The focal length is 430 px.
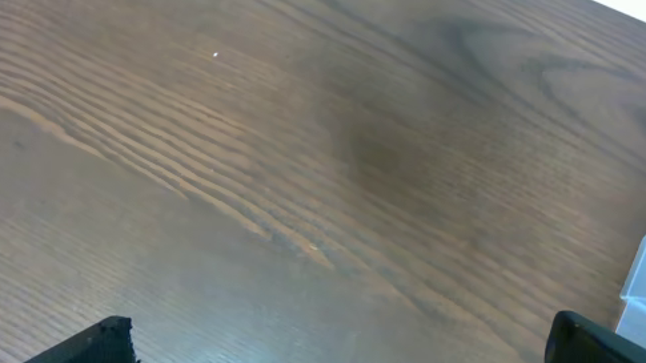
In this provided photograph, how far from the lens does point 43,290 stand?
0.341m

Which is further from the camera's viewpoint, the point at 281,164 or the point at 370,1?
the point at 370,1

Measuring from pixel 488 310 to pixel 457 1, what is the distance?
0.293m

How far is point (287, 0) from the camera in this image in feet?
1.365

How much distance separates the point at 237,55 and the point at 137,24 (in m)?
0.098

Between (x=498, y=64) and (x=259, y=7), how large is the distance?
0.235 meters

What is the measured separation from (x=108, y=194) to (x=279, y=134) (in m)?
0.151

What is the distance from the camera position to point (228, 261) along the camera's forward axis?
0.352 m

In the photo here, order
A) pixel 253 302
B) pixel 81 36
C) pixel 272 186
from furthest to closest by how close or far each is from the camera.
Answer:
pixel 81 36, pixel 272 186, pixel 253 302

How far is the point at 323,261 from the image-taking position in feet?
1.164

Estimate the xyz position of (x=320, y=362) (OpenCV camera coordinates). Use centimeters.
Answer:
(-0.2, 14.1, 33.5)

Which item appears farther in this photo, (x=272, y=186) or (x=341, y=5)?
(x=341, y=5)

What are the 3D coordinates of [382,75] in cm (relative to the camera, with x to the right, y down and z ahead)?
(5.6, -9.8, 40.0)

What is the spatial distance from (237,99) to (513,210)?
26.2 centimetres

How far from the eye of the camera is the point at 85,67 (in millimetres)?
391

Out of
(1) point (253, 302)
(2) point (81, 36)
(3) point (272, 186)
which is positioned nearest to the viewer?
(1) point (253, 302)

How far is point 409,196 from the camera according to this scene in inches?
14.63

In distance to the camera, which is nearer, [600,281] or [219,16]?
[600,281]

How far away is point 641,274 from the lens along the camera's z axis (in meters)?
0.358

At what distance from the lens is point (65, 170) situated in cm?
36.6

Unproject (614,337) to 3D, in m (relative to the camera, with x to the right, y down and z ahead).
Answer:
(0.053, 0.028, 0.077)

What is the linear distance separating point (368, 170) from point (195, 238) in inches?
6.13

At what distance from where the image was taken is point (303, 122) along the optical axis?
0.385m
